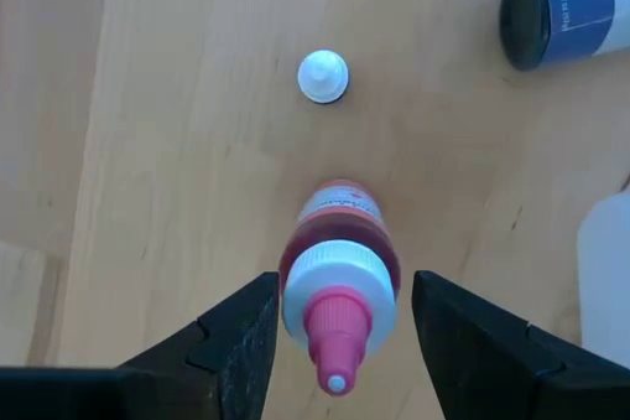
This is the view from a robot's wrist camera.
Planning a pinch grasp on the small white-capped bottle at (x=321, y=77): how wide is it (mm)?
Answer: 19 millimetres.
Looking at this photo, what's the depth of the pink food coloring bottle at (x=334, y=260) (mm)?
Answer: 97 millimetres.
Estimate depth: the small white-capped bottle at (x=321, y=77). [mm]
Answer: 142 millimetres.
